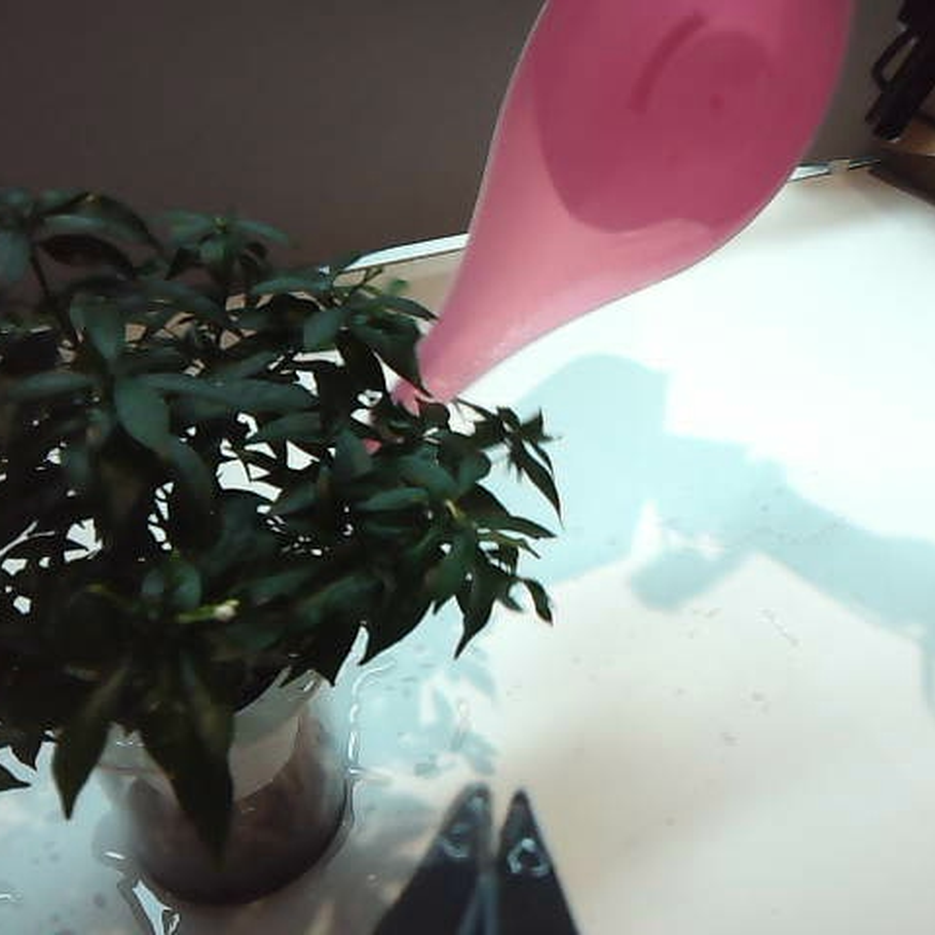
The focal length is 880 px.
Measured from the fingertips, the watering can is 33 cm away.
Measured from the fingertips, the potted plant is 14 cm away.
